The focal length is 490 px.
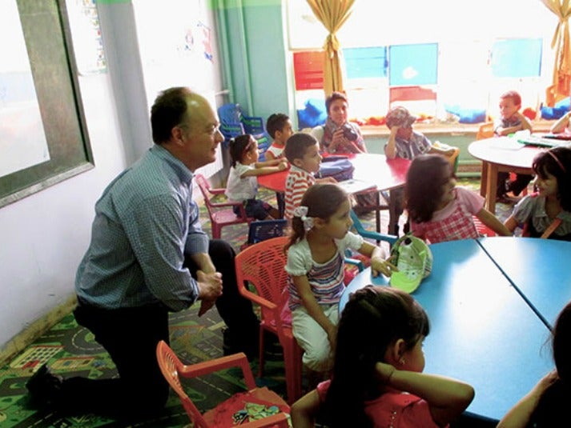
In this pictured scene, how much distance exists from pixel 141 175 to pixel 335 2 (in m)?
4.07

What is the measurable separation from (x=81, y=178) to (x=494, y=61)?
4296 millimetres

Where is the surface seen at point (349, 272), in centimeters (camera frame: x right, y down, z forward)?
(33, 30, 250)

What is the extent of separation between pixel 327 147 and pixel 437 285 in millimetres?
2479

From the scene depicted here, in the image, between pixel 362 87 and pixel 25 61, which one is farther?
pixel 362 87

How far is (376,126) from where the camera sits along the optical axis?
5.82 m

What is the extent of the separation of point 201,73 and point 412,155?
8.30 feet

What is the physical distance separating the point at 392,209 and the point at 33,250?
7.82 feet

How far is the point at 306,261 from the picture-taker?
197cm

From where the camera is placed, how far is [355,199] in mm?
4224

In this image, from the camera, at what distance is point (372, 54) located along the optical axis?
18.2ft

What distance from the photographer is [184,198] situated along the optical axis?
2.01 m

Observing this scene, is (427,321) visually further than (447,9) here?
No

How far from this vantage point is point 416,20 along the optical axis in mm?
5286

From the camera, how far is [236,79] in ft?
19.2

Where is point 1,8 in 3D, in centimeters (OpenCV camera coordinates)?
(-158, -114, 269)

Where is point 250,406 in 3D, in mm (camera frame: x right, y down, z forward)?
(-116, 637, 1616)

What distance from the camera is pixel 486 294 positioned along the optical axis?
1.70 meters

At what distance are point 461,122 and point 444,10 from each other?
1206 millimetres

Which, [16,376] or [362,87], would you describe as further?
[362,87]

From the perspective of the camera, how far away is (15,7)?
2.79 meters

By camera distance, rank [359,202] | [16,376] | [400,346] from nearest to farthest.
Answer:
[400,346], [16,376], [359,202]

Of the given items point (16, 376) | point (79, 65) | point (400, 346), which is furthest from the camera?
point (79, 65)
